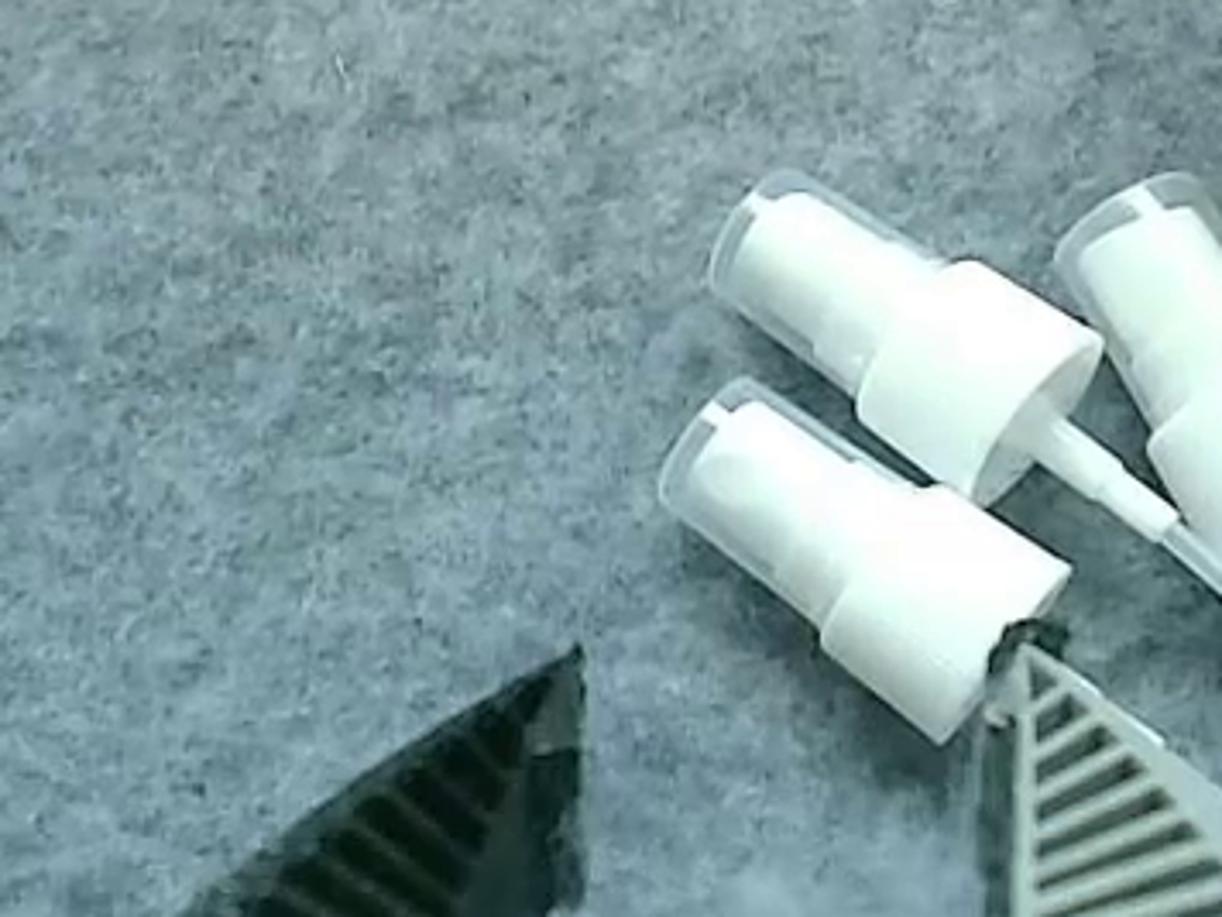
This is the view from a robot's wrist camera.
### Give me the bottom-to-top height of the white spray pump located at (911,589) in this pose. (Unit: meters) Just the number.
0.021

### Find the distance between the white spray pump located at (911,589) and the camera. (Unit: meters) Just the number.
0.155

